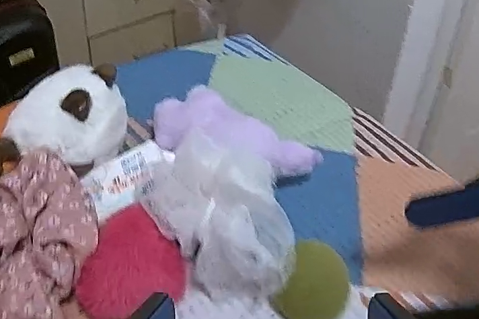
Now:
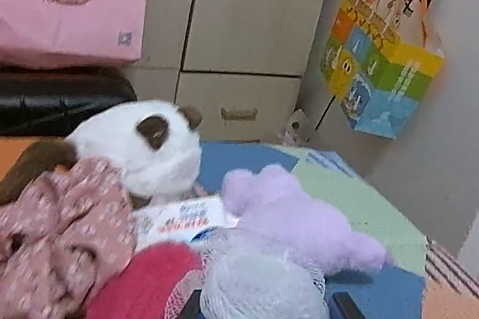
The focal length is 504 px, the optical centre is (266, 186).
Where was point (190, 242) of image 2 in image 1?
[142, 198]
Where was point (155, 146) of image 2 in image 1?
[82, 118]
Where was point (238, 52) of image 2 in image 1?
out of view
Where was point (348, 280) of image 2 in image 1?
[287, 184]
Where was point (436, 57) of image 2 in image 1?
out of view
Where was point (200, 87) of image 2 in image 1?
out of view
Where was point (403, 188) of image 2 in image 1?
[325, 29]
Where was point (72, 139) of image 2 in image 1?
[9, 132]
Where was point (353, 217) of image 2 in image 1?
[279, 106]
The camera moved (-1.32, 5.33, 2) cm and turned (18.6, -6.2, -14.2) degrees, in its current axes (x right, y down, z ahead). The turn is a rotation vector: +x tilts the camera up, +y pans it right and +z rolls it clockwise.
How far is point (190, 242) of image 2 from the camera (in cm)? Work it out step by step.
Same point in image 1: (142, 198)
Lens distortion: small
Without the rotation = (142, 198) rotated by (-18.6, 6.2, 14.2) degrees = (174, 339)
Parallax in y = 339 − 242 = 97 px
Pixels from centre = 339 − 186 = 153 px
Depth = (focal length × move down − pixels from centre × move ahead) / parallax = (504 × 5.33 − 153 × 2) / 97 = (2686.32 − 306) / 97 = 2380.32 / 97 = 24.5 cm
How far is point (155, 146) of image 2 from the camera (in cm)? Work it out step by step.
Same point in image 1: (82, 118)
Lens distortion: too large to triangulate
Depth by eye ≈ 27.4 cm
